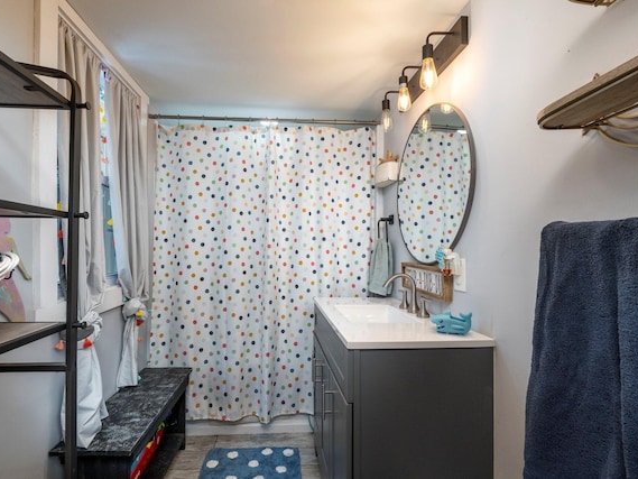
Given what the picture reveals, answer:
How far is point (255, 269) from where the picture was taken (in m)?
2.83

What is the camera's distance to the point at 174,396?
90.4 inches

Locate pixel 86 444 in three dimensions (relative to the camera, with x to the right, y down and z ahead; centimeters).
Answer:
(-103, 91, 170)

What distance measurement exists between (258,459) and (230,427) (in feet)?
1.47

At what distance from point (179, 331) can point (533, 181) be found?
2.49 metres

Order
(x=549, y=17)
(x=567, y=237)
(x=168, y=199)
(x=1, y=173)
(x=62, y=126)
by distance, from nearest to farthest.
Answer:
(x=567, y=237), (x=549, y=17), (x=1, y=173), (x=62, y=126), (x=168, y=199)

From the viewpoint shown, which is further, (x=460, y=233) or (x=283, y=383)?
(x=283, y=383)

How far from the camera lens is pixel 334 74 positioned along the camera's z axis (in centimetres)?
232

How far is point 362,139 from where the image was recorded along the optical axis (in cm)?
291

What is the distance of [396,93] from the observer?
2507 mm

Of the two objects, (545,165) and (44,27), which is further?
(44,27)

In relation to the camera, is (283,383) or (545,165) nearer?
(545,165)

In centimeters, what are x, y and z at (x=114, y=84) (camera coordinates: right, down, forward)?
(-119, -91, 225)

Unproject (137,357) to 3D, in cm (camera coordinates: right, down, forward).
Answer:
(-121, 78, 255)

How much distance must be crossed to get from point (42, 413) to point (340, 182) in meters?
2.17

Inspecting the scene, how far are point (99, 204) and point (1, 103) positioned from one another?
0.84m

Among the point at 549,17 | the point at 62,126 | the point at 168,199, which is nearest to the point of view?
the point at 549,17

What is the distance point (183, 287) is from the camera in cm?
280

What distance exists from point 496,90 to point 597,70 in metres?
0.49

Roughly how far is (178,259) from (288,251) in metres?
0.80

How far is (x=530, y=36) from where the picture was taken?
1197 mm

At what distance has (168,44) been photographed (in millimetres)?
2023

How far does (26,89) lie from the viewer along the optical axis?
1067 mm
